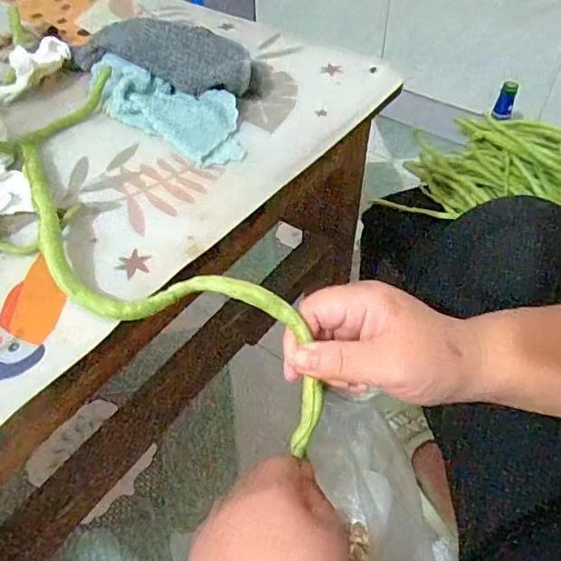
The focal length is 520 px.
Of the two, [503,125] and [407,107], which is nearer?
[503,125]

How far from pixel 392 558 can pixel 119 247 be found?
22.15 inches

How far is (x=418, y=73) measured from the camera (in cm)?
119.5

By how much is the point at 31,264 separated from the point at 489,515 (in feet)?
1.20

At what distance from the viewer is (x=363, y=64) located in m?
0.47

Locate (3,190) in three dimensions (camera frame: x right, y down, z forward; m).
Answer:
(-0.183, -0.059, 0.345)

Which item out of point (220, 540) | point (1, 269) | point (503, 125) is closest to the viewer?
point (220, 540)

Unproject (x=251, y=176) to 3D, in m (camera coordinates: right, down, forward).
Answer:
(-0.021, -0.073, 0.369)

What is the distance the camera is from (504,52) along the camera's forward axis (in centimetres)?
105.5

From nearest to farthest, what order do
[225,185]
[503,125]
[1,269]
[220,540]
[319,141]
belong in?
[220,540] → [1,269] → [225,185] → [319,141] → [503,125]

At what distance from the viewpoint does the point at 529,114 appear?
1108mm

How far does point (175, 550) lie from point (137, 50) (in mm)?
426

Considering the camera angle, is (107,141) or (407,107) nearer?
(107,141)

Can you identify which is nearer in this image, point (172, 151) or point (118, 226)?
point (118, 226)

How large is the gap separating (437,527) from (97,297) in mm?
590

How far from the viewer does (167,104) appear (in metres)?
0.41

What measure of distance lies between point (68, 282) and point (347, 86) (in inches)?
11.64

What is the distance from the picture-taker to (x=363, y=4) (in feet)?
3.87

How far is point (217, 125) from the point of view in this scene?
0.40 metres

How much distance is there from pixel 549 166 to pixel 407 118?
2.131 feet

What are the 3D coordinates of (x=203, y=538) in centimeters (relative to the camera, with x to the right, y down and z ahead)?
(-4.1, 13.6, 27.6)

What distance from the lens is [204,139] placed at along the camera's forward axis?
0.39 m

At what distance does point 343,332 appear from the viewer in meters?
0.29
